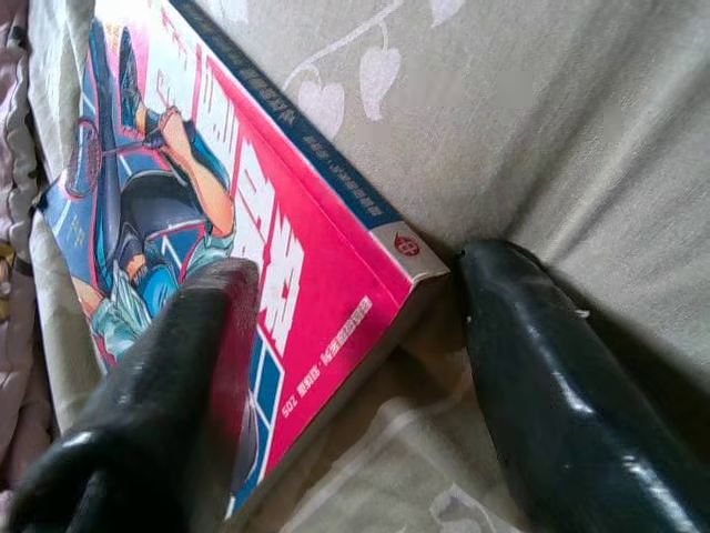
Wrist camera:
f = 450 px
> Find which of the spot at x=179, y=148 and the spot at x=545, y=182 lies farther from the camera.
The spot at x=179, y=148.
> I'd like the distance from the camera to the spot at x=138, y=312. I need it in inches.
7.8 in.
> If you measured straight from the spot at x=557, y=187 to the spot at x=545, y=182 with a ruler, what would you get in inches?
0.1 in.
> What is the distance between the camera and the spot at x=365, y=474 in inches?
4.6 in.
